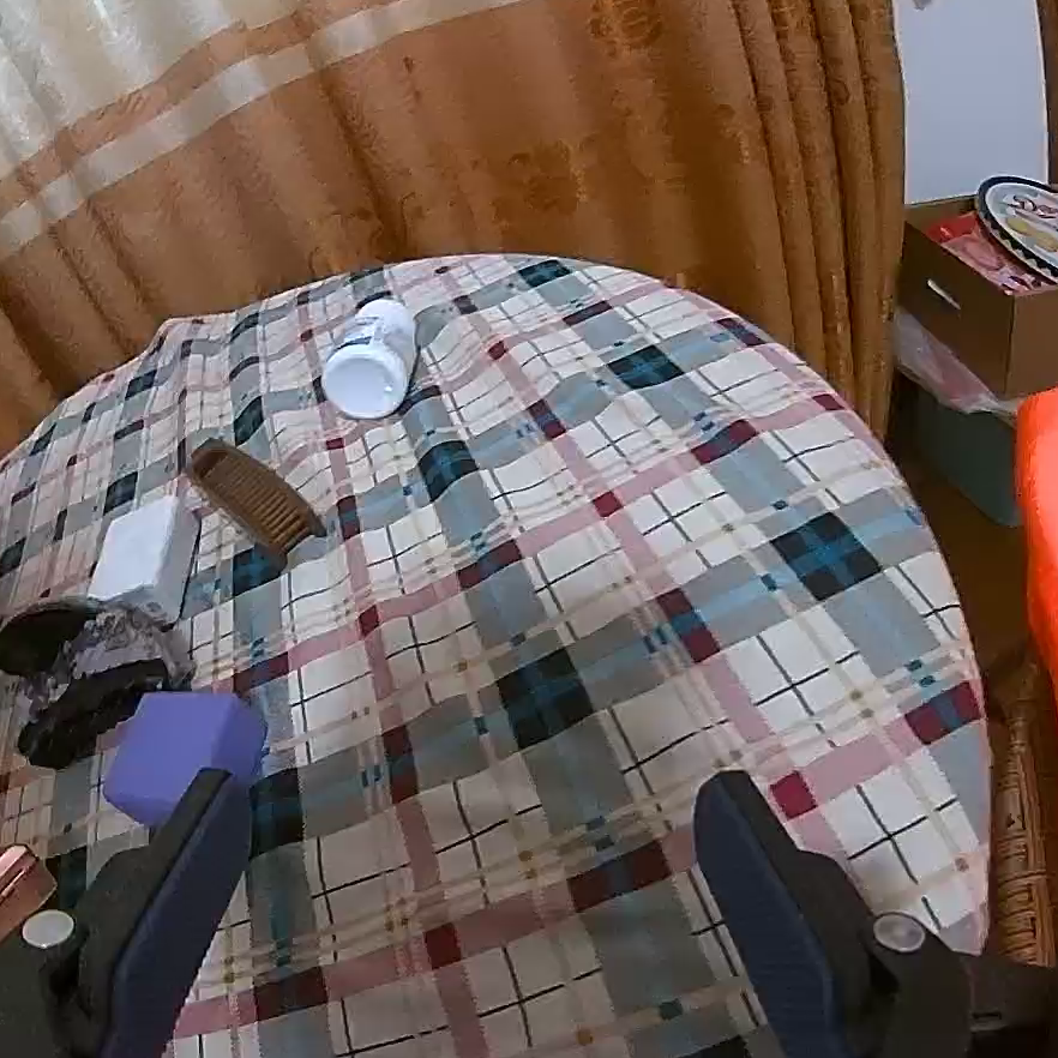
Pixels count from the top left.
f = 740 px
What's farther from the viewpoint: the purple block at pixel [184, 734] or the white bottle at pixel [364, 377]?
The white bottle.
The white bottle at pixel [364, 377] width?
3.2 cm.
